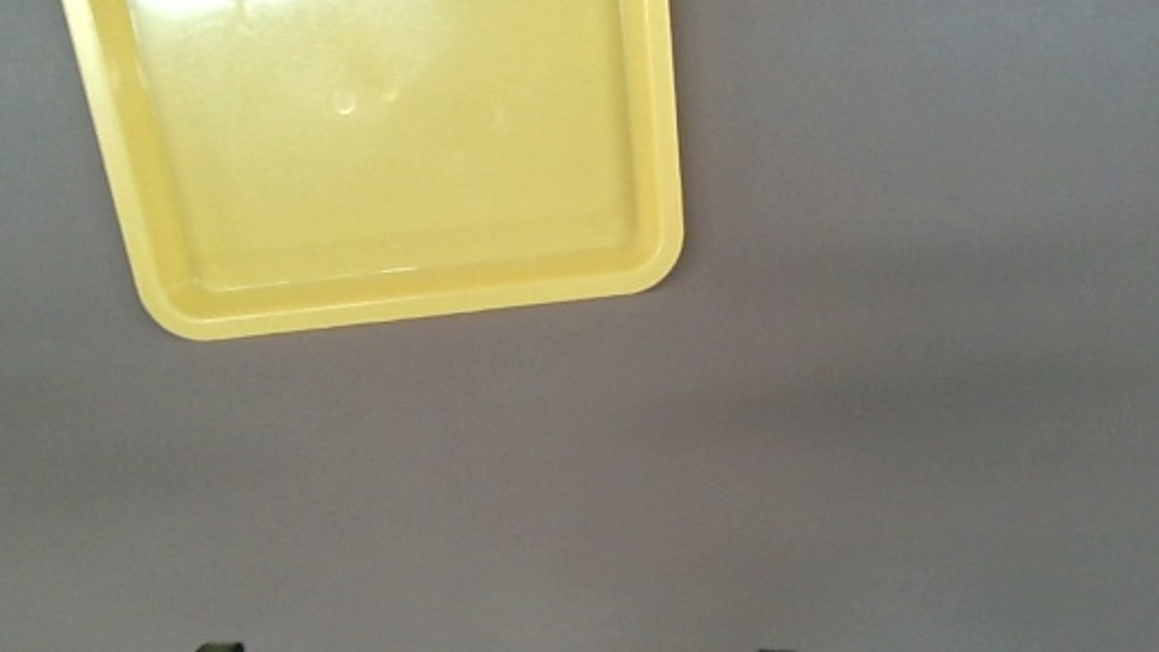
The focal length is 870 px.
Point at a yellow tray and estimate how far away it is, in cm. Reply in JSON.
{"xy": [137, 260], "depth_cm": 51.9}
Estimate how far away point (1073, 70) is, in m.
0.526
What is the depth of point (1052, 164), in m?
0.543
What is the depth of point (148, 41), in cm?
50.7
